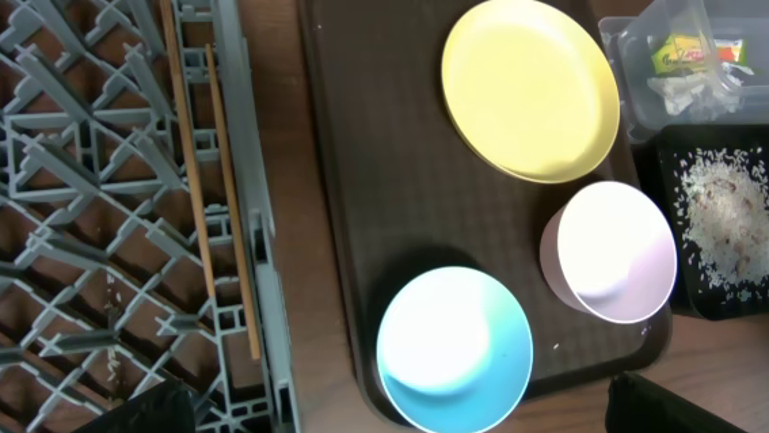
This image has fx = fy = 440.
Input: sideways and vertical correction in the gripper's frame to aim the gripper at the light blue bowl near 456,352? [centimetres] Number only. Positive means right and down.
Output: 5.2, 16.5
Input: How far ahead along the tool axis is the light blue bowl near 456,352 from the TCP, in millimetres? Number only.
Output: 214
